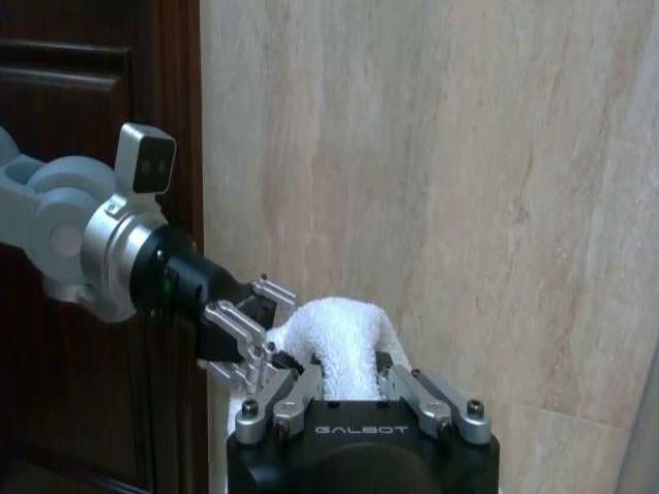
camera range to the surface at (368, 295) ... 397 millimetres
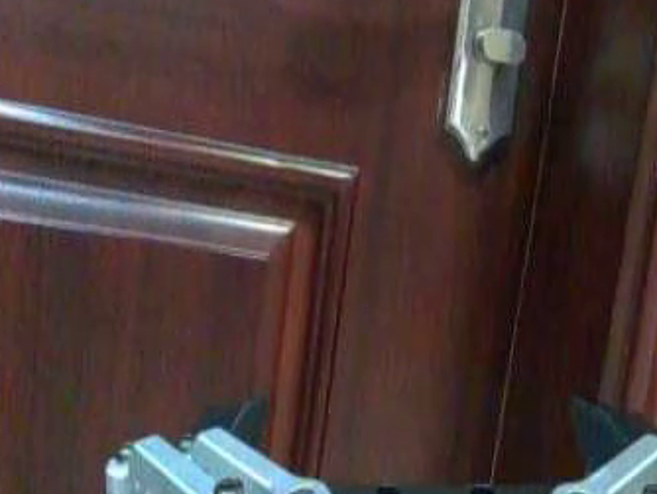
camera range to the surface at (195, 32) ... 374 millimetres
